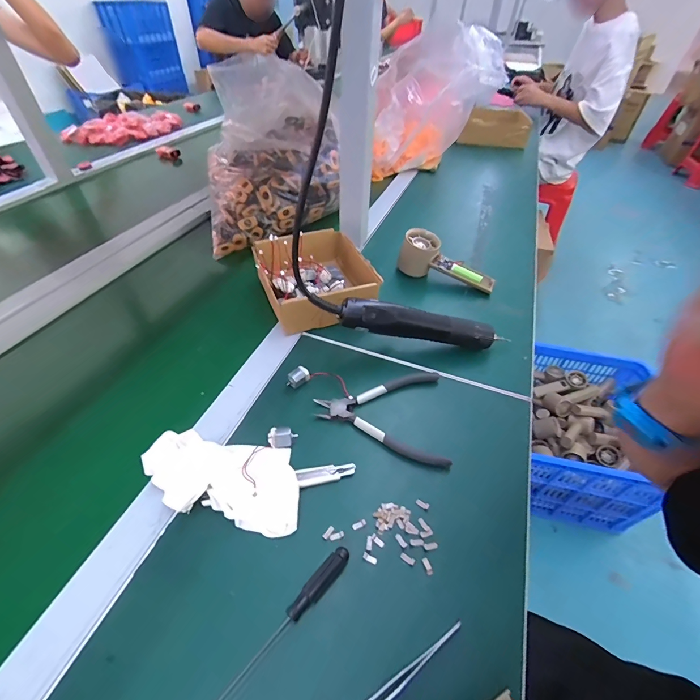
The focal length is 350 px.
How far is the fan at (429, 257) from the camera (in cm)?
57.8
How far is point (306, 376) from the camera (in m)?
0.41
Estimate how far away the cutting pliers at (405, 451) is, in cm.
40.6
